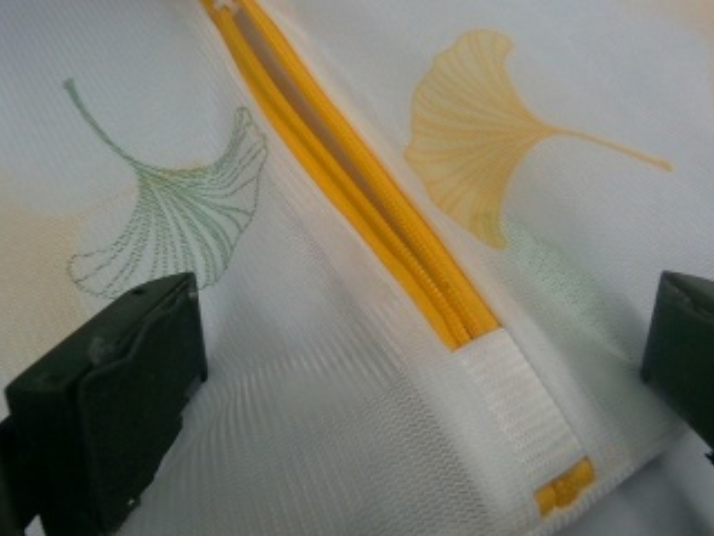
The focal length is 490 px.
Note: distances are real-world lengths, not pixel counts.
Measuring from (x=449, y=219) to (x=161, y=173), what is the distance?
0.070 meters

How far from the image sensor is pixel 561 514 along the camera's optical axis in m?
0.073

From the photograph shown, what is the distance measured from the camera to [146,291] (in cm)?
7.8

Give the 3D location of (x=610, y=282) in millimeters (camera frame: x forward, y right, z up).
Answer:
(103, 55, -3)

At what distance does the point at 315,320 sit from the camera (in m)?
0.099

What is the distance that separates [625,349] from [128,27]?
15.2 centimetres

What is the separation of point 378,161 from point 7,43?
11.1 centimetres

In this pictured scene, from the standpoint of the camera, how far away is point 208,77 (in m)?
0.131

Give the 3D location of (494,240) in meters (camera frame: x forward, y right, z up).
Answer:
(0.108, 0.031, 0.006)

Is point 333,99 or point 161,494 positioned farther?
point 333,99

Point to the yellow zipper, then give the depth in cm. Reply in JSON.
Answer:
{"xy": [378, 211], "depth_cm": 11.0}

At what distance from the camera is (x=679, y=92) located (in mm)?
121

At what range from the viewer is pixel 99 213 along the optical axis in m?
0.115

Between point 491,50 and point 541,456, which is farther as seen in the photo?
point 491,50

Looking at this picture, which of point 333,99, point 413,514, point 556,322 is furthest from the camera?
point 333,99

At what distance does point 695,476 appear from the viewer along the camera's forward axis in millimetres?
77

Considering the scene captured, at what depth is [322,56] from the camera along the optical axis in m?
0.133
